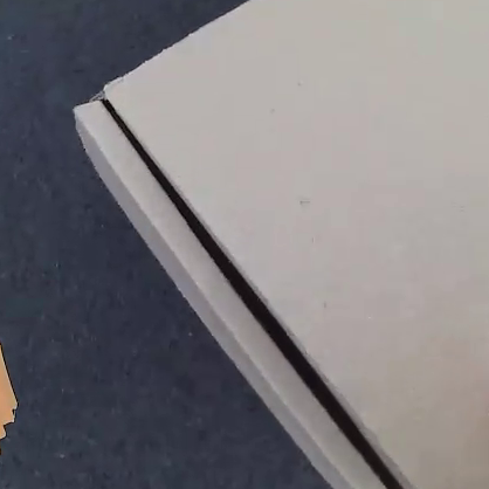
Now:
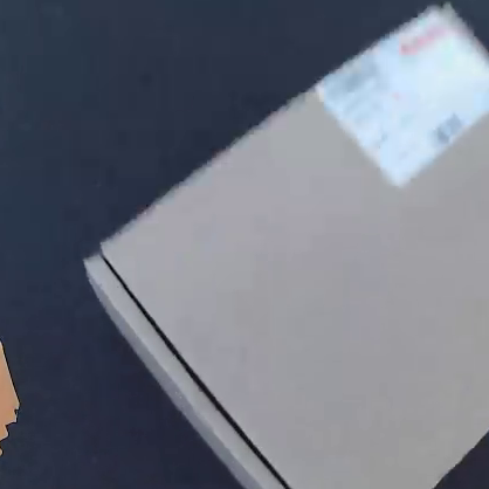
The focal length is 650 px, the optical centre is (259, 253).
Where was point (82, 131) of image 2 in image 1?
out of view
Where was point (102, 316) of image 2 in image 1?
[97, 188]
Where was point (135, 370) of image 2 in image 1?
[138, 261]
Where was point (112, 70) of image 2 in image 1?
out of view
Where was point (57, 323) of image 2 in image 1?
[38, 198]
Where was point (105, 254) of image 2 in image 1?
[106, 94]
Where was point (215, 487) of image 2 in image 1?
[237, 419]
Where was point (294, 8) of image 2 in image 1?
out of view
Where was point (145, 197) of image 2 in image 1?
[162, 36]
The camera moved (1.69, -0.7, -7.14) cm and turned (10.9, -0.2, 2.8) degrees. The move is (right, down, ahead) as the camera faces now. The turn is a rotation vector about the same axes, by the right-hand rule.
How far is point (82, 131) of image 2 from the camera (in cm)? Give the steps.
In image 1: out of view, so can't triangulate
Depth ≈ 30.6 cm
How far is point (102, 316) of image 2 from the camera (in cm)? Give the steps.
In image 1: (97, 188)
Lens distortion: too large to triangulate
Depth ≈ 28.9 cm
